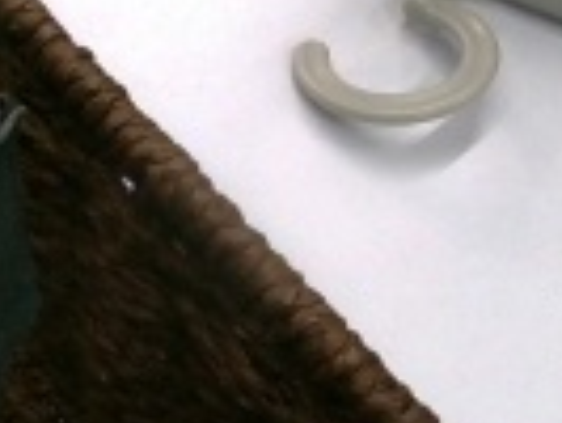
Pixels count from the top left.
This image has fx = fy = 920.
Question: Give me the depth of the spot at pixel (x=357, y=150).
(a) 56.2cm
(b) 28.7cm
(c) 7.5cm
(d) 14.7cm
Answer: b

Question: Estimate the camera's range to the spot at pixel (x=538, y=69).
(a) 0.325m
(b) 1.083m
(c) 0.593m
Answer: a

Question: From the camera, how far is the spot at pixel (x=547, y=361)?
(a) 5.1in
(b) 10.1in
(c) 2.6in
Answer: b

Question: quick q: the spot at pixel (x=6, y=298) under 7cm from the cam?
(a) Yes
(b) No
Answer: b

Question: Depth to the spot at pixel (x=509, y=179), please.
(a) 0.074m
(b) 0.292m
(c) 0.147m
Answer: b

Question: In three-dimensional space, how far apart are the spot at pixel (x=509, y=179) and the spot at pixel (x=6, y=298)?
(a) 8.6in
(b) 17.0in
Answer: a

